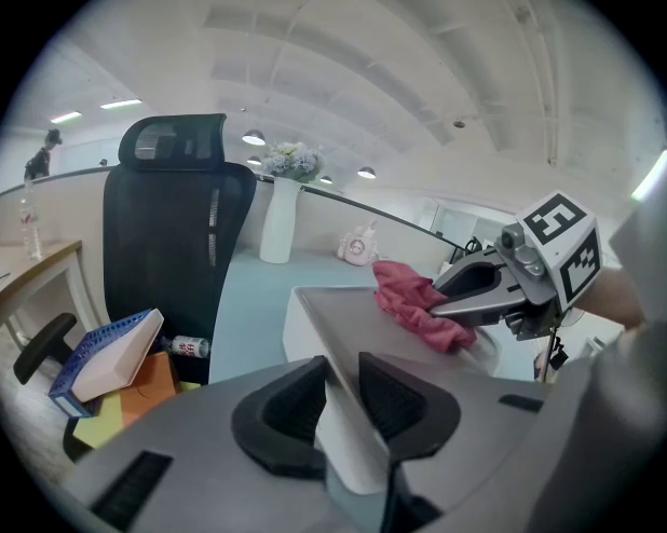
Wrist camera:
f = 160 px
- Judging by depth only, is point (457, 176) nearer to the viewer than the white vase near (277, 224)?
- no
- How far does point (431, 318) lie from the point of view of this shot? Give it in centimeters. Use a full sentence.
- The estimated depth of point (431, 318) from the camera is 14.5 cm.
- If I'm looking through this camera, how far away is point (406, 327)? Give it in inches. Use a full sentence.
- The distance between the lens and point (406, 327) is 6.2 in.
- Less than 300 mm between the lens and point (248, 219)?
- no
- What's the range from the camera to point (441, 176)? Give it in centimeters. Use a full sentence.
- The camera is separated from point (441, 176) by 309.9 cm.
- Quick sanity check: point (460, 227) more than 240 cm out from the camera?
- yes
